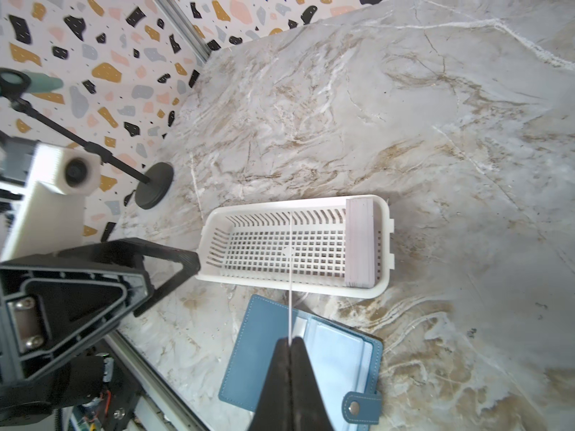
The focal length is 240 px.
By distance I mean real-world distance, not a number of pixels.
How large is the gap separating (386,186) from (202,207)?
0.335 m

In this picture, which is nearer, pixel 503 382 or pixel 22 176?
pixel 22 176

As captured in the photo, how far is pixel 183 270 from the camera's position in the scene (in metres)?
0.204

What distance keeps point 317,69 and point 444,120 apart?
263 mm

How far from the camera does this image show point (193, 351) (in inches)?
13.84

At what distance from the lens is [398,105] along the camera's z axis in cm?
34.8

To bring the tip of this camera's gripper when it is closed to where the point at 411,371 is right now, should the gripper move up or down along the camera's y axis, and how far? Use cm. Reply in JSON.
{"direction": "down", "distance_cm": 8.8}

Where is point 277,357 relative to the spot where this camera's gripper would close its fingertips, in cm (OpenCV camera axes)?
(-0.3, -0.5, -1.2)

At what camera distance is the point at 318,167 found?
14.69 inches

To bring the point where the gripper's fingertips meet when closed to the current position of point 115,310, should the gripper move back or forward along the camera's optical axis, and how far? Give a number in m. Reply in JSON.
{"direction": "forward", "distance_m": 0.053}

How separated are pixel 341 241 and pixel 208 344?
23.1 cm

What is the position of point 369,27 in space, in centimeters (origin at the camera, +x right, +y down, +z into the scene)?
(15.2, -32.8, 44.6)

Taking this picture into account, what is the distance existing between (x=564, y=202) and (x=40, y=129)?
854mm

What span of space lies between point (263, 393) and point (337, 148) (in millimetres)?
344

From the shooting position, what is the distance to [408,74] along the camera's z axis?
14.22 inches

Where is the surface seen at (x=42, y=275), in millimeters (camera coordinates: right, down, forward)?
(-141, 32, 140)

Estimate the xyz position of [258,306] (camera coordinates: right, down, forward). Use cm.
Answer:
(-3.3, 9.8, 28.1)

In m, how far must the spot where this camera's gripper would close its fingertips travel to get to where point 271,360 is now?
0.016

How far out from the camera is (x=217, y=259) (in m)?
0.393

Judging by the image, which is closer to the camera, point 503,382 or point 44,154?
point 44,154

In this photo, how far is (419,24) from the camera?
15.38 inches

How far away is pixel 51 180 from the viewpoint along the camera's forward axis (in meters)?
0.170

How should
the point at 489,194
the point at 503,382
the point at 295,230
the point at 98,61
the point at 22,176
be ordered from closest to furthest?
1. the point at 22,176
2. the point at 503,382
3. the point at 489,194
4. the point at 295,230
5. the point at 98,61

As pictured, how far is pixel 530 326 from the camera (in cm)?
20.2

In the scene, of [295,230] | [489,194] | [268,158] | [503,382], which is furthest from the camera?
[268,158]

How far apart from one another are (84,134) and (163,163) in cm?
20.4

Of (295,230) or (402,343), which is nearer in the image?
(402,343)
